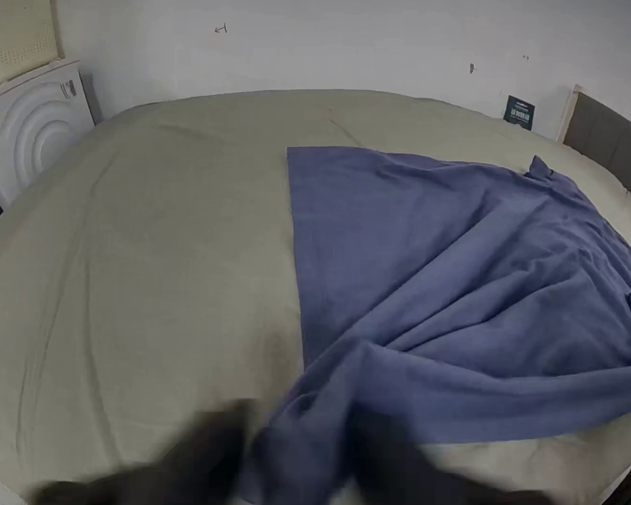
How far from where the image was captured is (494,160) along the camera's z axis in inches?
17.41

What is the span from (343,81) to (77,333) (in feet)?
3.595

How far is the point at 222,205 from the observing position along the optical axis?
0.906 ft

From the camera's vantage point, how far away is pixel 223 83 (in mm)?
900

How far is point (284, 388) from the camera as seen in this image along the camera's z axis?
145 mm

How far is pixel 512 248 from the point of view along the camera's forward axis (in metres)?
0.242

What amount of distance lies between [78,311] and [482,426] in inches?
13.45

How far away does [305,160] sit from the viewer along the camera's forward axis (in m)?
0.343

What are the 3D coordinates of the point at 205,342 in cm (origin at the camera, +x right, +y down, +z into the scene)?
(-7.5, 6.0, 16.4)

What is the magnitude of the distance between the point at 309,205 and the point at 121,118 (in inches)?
36.65

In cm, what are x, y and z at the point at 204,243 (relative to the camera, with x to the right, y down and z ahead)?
(-10.1, -1.0, 23.3)

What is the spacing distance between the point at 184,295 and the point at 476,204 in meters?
0.322

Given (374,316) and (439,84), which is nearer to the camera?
(374,316)

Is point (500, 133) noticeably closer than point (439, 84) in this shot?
Yes

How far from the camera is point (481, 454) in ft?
0.424

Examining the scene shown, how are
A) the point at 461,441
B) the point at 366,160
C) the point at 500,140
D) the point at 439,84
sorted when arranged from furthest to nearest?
the point at 439,84 > the point at 500,140 > the point at 366,160 > the point at 461,441

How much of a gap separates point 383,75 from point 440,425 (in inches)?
44.20

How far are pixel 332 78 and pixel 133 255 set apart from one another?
99.2cm

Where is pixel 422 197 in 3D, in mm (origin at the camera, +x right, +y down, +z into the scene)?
(120, -64, 288)

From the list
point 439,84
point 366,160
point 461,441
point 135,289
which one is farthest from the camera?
point 439,84

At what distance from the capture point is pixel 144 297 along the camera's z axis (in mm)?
188

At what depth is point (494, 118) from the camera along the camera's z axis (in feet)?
2.944

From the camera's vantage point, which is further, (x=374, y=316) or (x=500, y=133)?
(x=500, y=133)
